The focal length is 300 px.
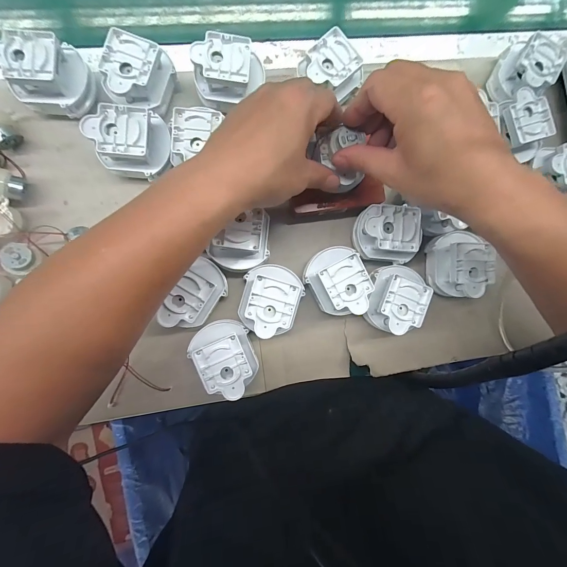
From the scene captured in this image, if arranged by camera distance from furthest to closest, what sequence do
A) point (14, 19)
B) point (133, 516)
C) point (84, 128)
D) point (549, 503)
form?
point (133, 516) → point (14, 19) → point (84, 128) → point (549, 503)

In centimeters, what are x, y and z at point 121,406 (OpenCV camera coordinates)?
(-17.1, 12.9, 31.6)

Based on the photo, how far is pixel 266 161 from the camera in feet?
0.655

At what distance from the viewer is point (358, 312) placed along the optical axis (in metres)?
0.292

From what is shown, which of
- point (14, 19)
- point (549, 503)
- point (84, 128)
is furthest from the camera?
point (14, 19)

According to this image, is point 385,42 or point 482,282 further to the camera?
point 385,42

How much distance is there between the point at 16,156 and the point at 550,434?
910mm

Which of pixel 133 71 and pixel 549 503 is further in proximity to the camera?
pixel 133 71

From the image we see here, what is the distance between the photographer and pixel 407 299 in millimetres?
298

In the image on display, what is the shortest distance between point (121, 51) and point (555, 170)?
448 mm

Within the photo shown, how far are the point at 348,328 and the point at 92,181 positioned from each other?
1.038 ft

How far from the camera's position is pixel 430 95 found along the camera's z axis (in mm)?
185

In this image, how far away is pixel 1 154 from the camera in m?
0.298

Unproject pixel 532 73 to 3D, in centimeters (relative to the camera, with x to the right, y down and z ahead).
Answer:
(26.3, -22.2, 31.7)

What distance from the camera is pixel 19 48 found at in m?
0.262

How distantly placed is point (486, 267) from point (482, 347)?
0.099 metres

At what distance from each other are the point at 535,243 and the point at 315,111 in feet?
0.585

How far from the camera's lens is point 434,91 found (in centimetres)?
18.6

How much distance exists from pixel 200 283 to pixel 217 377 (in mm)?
88

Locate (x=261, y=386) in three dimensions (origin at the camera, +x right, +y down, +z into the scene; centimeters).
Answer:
(-2.4, 11.1, 32.4)

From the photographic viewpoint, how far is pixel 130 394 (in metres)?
0.321

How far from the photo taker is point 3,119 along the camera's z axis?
0.289m

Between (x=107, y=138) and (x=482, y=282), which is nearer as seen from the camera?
(x=107, y=138)
